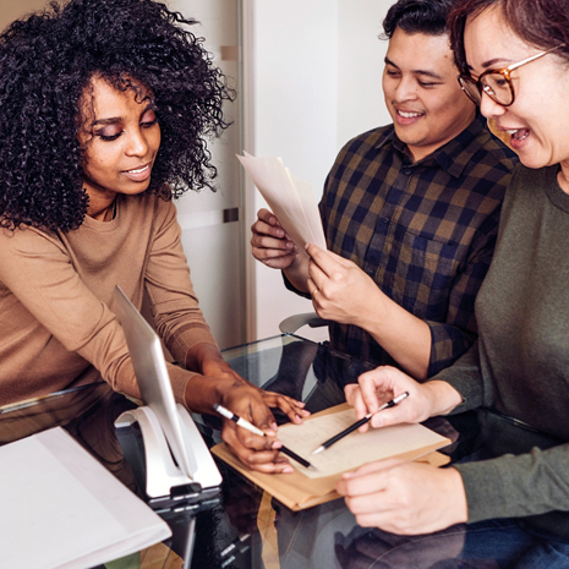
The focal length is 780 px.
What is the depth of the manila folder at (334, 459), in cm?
111.9
